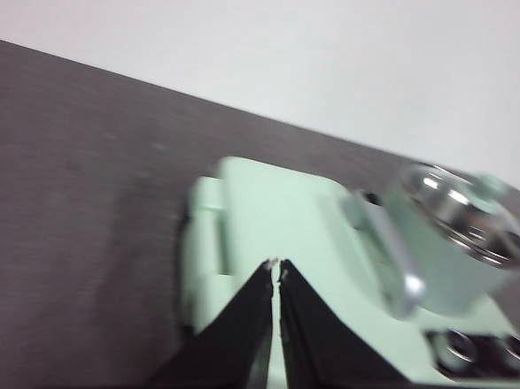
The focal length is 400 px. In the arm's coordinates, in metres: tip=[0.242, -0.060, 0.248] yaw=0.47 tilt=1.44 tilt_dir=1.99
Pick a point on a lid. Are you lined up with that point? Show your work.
Lid: at (461, 207)
Where the gripper would land, going straight down: below the picture
Offset right in the picture ≈ 0.231 m
Offset up in the picture ≈ 0.263 m
Picture right, in the arm's axes = (cos(yaw), sin(yaw)) = (cos(0.47), sin(0.47)) = (0.892, 0.453)
Picture up, in the arm's axes = (-sin(yaw), cos(yaw)) = (-0.453, 0.892)
Move = offset right * picture right + offset up * picture up = 0.231 * (0.892, 0.453) + 0.263 * (-0.453, 0.892) = (0.087, 0.339) m
Target = tip + move = (0.242, -0.060) + (0.087, 0.339) = (0.329, 0.279) m
Length of the move = sqrt(0.087^2 + 0.339^2) = 0.350 m
Lined up (within 0.02 m)? 0.350 >= 0.02, so no
